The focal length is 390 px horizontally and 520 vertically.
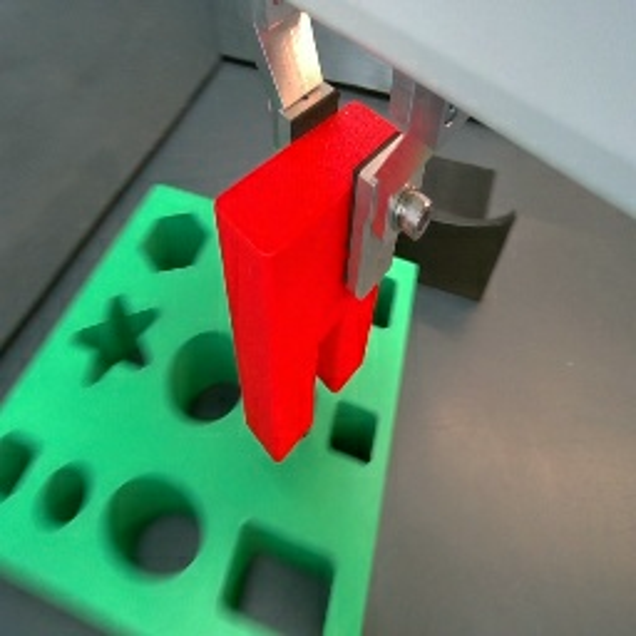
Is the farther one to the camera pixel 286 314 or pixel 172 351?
pixel 172 351

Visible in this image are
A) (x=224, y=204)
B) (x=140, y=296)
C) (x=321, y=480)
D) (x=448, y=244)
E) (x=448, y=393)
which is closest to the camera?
(x=224, y=204)

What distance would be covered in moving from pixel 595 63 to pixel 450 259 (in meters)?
0.28

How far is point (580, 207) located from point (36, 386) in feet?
1.67

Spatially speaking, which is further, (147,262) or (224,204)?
(147,262)

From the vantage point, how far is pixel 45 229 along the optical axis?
0.33 meters

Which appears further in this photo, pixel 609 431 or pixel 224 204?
pixel 609 431

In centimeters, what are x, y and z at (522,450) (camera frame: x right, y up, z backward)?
(15.5, -7.1, -28.2)

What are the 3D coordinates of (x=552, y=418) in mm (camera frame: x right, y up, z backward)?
(185, -56, -295)

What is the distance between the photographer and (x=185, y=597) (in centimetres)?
18.9

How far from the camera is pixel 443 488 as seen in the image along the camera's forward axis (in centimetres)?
26.8

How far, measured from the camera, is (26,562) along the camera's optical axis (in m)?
0.20

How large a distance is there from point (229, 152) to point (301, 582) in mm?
349

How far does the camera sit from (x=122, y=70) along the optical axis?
0.38 metres

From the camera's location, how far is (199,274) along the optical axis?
290mm

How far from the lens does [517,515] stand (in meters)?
0.26

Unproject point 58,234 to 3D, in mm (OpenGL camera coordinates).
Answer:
(-223, 57, -341)

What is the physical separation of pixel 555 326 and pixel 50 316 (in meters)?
0.43

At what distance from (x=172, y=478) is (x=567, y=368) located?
0.31 meters

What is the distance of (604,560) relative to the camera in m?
0.25

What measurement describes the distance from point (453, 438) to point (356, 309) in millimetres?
165

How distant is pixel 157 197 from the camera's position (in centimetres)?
33.1

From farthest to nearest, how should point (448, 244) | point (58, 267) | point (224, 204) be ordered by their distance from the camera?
point (58, 267)
point (448, 244)
point (224, 204)
